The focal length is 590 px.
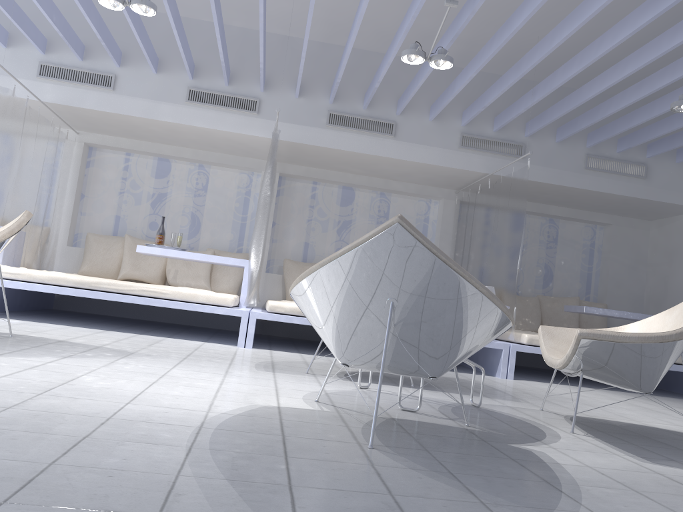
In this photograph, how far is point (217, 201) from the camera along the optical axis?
6986 millimetres

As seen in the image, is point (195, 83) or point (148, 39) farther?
point (195, 83)

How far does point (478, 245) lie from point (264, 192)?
240cm

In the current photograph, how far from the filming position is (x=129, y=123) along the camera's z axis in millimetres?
6051

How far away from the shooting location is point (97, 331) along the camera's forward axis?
4580mm

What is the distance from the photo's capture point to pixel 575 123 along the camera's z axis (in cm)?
594

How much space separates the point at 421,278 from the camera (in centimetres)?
200

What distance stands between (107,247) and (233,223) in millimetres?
1425

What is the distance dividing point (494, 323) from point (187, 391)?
4.17 feet

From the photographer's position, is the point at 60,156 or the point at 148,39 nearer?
the point at 148,39

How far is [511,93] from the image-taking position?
20.6 feet

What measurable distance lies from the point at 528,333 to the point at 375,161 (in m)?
2.36

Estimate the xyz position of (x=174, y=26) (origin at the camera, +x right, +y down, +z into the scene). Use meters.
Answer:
(-1.32, -1.82, 4.69)

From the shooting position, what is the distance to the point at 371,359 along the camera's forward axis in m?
2.18

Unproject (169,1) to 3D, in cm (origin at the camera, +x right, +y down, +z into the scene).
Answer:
(-127, -188, 438)

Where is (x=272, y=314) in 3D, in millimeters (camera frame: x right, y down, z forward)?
(-558, 472, 4780)

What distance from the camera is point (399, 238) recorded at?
76.7 inches

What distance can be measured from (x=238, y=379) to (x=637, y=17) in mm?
3377

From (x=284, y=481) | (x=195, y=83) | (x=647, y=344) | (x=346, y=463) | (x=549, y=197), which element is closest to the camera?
(x=284, y=481)

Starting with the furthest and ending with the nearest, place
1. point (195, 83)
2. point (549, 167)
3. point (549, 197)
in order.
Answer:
1. point (549, 197)
2. point (549, 167)
3. point (195, 83)

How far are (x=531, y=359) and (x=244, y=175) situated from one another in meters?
4.10

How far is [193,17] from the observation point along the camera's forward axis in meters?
5.88

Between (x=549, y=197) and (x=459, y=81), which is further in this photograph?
(x=549, y=197)
